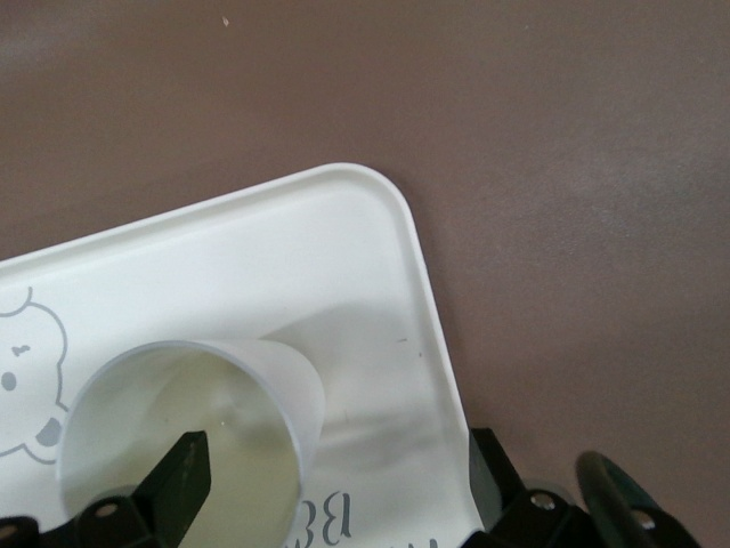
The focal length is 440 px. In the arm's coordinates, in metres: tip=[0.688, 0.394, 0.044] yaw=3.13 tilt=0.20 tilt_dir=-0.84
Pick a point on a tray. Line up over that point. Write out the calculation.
Tray: at (229, 263)
Going straight down, the gripper lands at: (356, 406)
Offset right in the image ≈ -0.061 m
Offset up in the image ≈ 0.068 m
Image right, in the arm's axes = (cos(yaw), sin(yaw)) = (cos(3.13), sin(3.13)) = (-1.000, 0.012)
Image up, in the arm's axes = (-sin(yaw), cos(yaw)) = (-0.012, -1.000)
Move = offset right × image right + offset up × image up = -0.061 × (-1.000, 0.012) + 0.068 × (-0.012, -1.000) = (0.060, -0.069) m
Target = tip + move = (0.688, 0.394) + (0.060, -0.069) = (0.748, 0.325) m
Length of the move = √(0.060² + (-0.069)²) = 0.091 m
Already lined up (within 0.02 m)? 0.091 ≥ 0.02, so no
